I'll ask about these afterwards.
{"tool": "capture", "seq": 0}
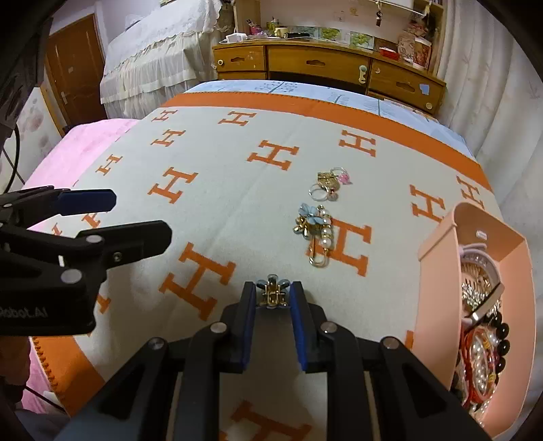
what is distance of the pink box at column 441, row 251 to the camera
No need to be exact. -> 11 cm.
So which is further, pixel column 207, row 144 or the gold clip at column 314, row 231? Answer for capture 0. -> Pixel column 207, row 144.
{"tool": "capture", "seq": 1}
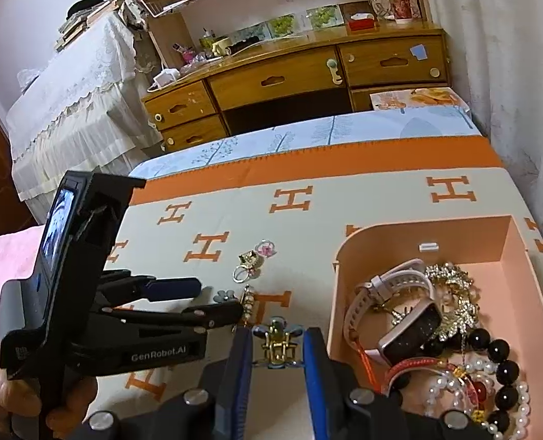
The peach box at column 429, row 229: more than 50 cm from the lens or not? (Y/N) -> N.
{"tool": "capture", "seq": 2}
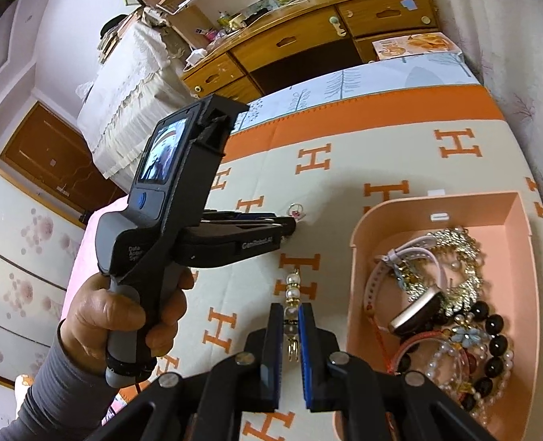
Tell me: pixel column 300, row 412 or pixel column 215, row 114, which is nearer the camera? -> Pixel column 215, row 114.
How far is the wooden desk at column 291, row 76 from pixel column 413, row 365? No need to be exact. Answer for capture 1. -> 102 cm.
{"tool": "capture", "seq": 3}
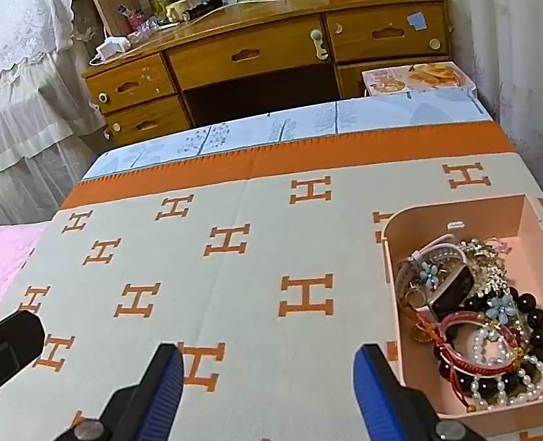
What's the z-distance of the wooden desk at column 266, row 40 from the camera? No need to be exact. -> 108 cm.
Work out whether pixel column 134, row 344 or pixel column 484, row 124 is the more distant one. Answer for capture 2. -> Pixel column 484, row 124.
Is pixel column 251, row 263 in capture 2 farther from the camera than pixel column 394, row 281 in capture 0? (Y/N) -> Y.
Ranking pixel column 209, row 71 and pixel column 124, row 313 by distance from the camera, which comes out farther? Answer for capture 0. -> Pixel column 209, row 71.
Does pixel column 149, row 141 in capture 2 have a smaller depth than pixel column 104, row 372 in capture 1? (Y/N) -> N.
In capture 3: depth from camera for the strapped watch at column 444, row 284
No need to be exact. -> 25 cm.
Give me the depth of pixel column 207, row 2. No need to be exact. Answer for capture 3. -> 144 cm.
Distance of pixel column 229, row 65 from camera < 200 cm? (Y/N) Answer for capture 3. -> Y.
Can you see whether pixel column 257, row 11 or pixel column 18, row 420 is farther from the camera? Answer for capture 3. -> Pixel column 257, row 11.
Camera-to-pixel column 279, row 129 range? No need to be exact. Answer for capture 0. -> 24 cm.
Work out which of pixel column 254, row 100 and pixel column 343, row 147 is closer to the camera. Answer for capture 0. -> Pixel column 343, row 147.
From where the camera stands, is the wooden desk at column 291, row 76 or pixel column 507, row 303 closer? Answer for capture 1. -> Pixel column 507, row 303.
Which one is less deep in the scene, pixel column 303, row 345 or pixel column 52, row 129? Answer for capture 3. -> Pixel column 303, row 345.
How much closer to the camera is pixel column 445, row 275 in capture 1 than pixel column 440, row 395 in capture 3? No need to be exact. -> 3 cm.
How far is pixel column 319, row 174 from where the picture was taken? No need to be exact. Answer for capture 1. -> 38 cm.
